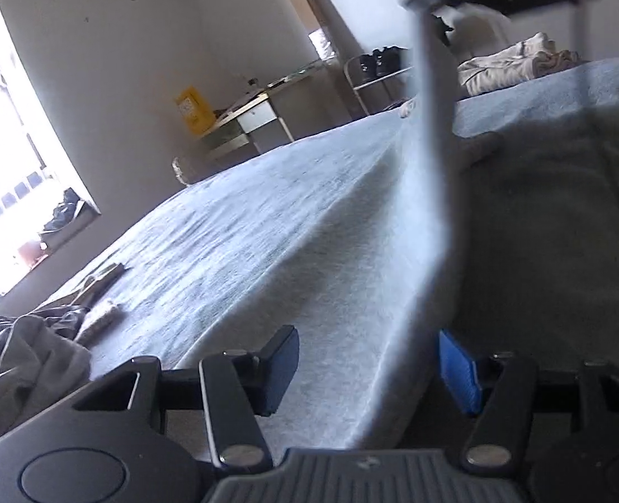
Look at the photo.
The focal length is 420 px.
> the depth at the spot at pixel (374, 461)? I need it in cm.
About 6.0 cm.
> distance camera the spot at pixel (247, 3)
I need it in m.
Its depth is about 2.019 m.
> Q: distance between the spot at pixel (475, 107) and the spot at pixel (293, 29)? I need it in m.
Looks like 1.784 m.
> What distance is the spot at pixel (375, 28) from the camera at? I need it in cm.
Around 168.9 cm.
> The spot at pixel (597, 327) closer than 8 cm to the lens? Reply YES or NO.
NO
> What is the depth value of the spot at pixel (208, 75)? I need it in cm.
235.3 cm.
